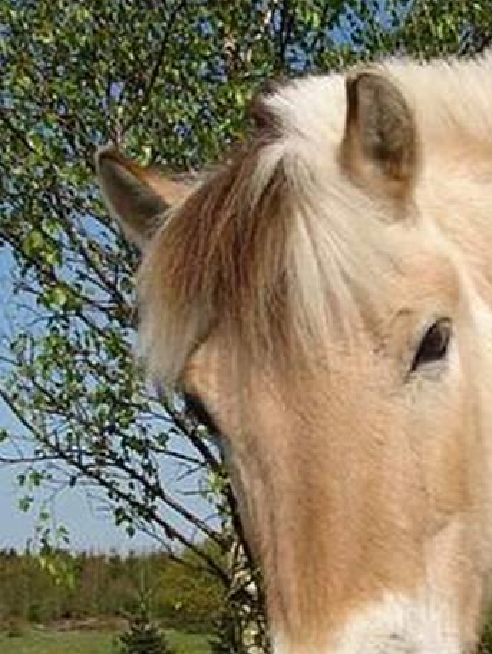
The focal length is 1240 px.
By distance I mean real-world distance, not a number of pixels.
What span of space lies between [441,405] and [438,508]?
0.21 meters

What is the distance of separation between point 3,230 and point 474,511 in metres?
7.36

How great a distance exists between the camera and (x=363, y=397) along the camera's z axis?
2466mm

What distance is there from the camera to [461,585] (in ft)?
8.26

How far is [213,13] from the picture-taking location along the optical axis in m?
8.78

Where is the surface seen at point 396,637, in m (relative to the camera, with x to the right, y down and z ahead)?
(0.28, 0.59, 2.30)

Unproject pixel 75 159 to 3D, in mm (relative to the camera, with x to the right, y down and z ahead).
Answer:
(-1202, -1178, 9026)

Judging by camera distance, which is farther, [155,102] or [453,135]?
[155,102]

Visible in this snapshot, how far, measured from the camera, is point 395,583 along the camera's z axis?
236 cm

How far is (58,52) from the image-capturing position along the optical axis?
9.04m

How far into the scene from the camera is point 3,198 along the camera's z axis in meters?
9.54

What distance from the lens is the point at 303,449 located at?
2.44 metres

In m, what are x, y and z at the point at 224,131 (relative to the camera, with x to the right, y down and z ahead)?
(-0.13, -1.23, 8.00)

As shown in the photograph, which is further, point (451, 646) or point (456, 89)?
point (456, 89)

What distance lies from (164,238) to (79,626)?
53215 millimetres

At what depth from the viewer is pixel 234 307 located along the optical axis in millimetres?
2668

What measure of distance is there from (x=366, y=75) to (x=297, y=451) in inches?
31.4

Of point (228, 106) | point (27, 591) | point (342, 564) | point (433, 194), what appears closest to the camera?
point (342, 564)

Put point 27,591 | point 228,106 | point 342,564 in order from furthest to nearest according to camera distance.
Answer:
point 27,591 → point 228,106 → point 342,564

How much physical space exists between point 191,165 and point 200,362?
5668mm

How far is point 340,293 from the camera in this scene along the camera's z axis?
252 centimetres

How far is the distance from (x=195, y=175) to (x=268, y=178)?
715 mm

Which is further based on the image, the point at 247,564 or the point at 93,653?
the point at 93,653
